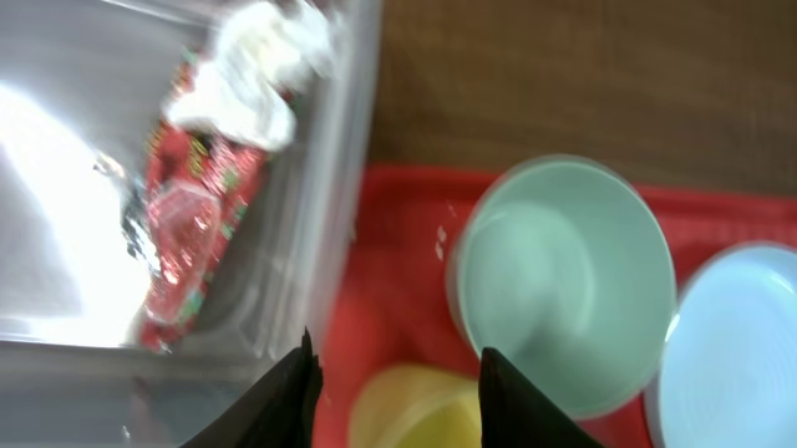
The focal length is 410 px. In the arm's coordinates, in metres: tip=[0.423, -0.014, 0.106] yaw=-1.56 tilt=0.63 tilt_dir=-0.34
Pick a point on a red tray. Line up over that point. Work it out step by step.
Red tray: pixel (391, 329)
Spot straight below the gripper: (341, 319)
Offset right in the picture ≈ 0.027 m
Offset up in the picture ≈ -0.005 m
Picture right, in the arm's axes = (cos(yaw), sin(yaw)) = (cos(-1.56), sin(-1.56)) = (0.011, -1.000)
Picture up, in the arm's axes = (-sin(yaw), cos(yaw)) = (1.000, 0.011)
Move = offset right · picture right + offset up · picture up = 0.027 · (0.011, -1.000) + (-0.005) · (1.000, 0.011) = (-0.005, -0.027) m
Target = tip + move = (0.423, -0.014) + (-0.005, -0.027) = (0.418, -0.041) m
Length of the move = √((-0.005)² + (-0.027)²) = 0.027 m
Lined up to begin with (within 0.02 m)? 0.027 ≥ 0.02, so no
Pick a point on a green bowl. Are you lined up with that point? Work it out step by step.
Green bowl: pixel (561, 281)
Spot straight below the gripper: (341, 319)
Offset right in the picture ≈ 0.131 m
Offset up in the picture ≈ 0.020 m
Picture right, in the arm's axes = (cos(yaw), sin(yaw)) = (cos(-1.56), sin(-1.56)) = (0.011, -1.000)
Picture up, in the arm's axes = (-sin(yaw), cos(yaw)) = (1.000, 0.011)
Move = offset right · picture right + offset up · picture up = 0.131 · (0.011, -1.000) + 0.020 · (1.000, 0.011) = (0.021, -0.131) m
Target = tip + move = (0.423, -0.014) + (0.021, -0.131) = (0.444, -0.145) m
Length of the move = √(0.021² + (-0.131)²) = 0.133 m
Lined up (within 0.02 m)? 0.133 ≥ 0.02, so no
